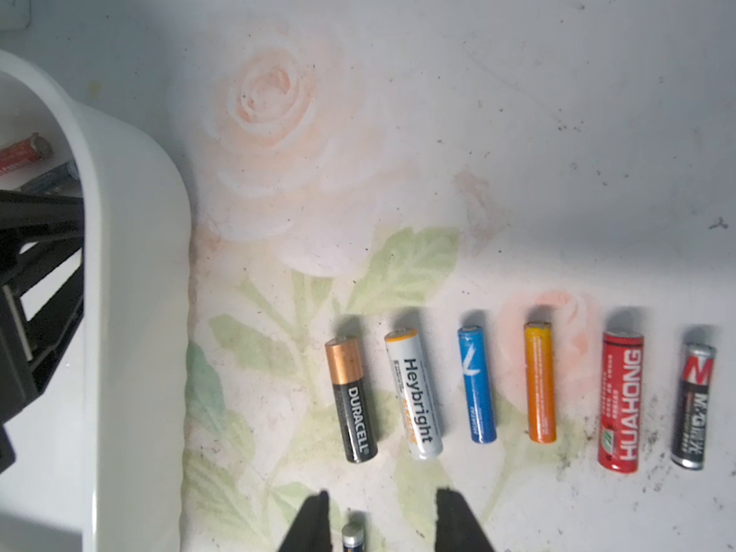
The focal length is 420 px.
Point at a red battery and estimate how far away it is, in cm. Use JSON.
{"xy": [620, 342], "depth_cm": 15.3}
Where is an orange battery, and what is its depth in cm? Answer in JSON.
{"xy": [540, 374], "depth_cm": 16.2}
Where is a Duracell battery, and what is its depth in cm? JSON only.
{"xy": [343, 351], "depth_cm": 17.4}
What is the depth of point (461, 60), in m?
0.167
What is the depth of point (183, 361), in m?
0.190
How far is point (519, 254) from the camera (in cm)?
16.8
